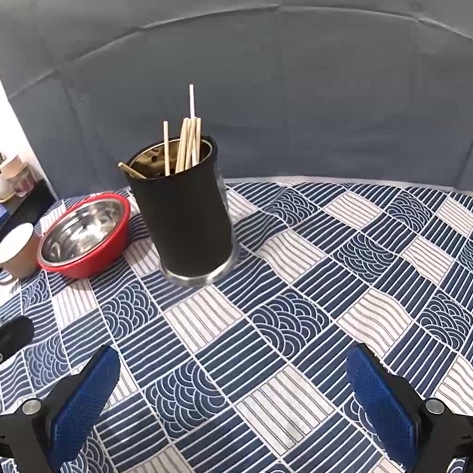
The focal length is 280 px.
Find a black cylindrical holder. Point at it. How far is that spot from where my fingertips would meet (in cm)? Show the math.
Where the fingertips would meet: at (230, 346), depth: about 12.9 cm
Black cylindrical holder: at (183, 208), depth: about 29.5 cm
Forward = object depth - fingertip depth = 29.5 - 12.9 = 16.6 cm
Right of the fingertips: about -5.0 cm
Down from the fingertips: about -10.0 cm
Total distance = sqrt(forward^2 + right^2 + down^2) = sqrt(16.6^2 + (-5.0)^2 + (-10.0)^2) = 20.0 cm
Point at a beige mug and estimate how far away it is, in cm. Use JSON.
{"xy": [14, 256], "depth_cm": 39.8}
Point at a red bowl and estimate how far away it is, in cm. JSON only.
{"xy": [88, 237], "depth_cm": 46.6}
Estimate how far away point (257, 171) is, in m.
0.505
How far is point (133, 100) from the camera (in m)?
0.419
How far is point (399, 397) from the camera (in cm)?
7.3
